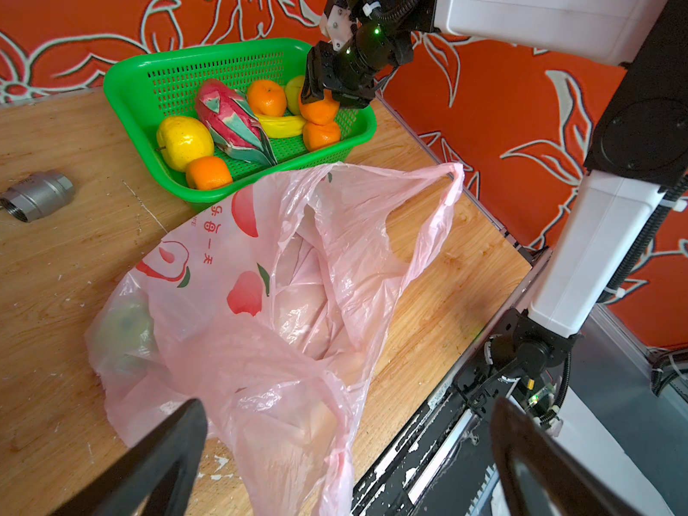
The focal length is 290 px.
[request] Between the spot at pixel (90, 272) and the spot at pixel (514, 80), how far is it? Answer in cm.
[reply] Straight line: 77.1 cm.
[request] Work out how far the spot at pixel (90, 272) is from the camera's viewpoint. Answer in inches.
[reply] Roughly 14.8 in.
